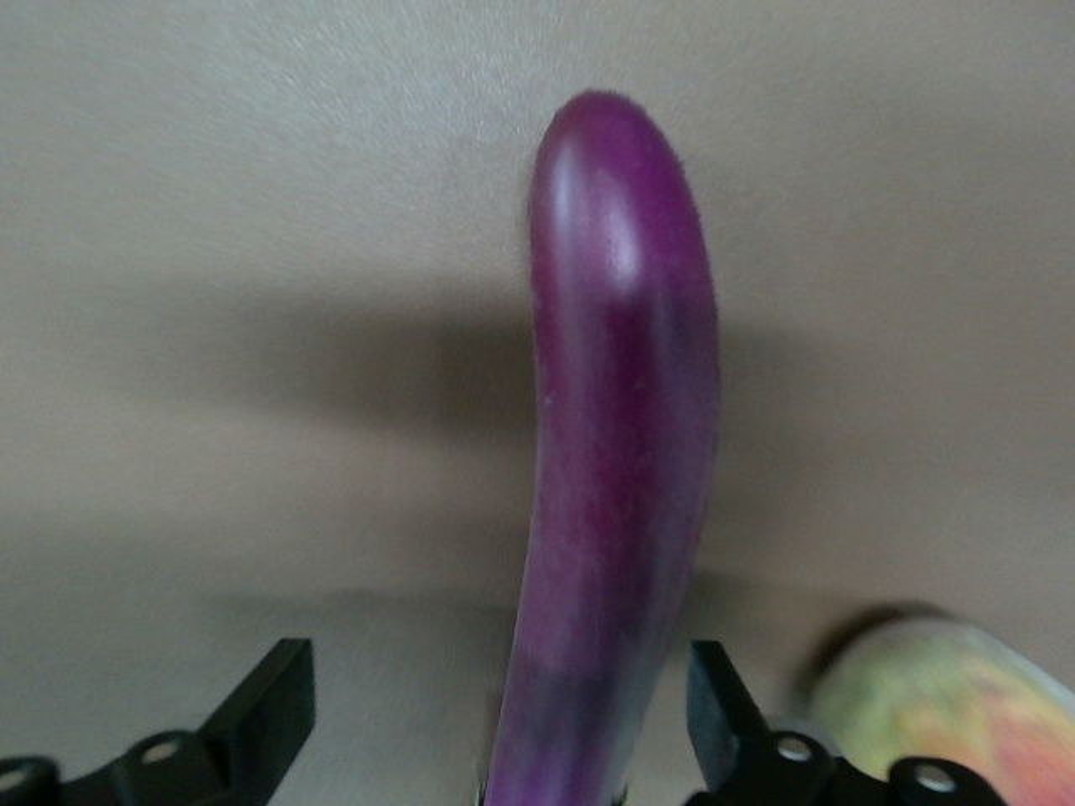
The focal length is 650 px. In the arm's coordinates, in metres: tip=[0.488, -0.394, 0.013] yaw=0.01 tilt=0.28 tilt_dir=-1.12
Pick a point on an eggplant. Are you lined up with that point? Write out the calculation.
Eggplant: pixel (625, 306)
Where the gripper would land: (497, 609)
Gap right in the image ≈ 0.027 m
Gap up in the image ≈ 0.090 m
Image right, in the arm's axes = (cos(yaw), sin(yaw)) = (cos(0.01), sin(0.01)) = (1.000, 0.010)
Image up, in the arm's axes = (-sin(yaw), cos(yaw)) = (-0.010, 1.000)
Move = gap right × image right + gap up × image up = 0.027 × (1.000, 0.010) + 0.090 × (-0.010, 1.000) = (0.026, 0.090) m
New position = tip + move = (0.488, -0.394) + (0.026, 0.090) = (0.514, -0.304) m
Length of the move = √(0.026² + 0.090²) = 0.094 m
Lined up (within 0.02 m)? 0.094 ≥ 0.02, so no
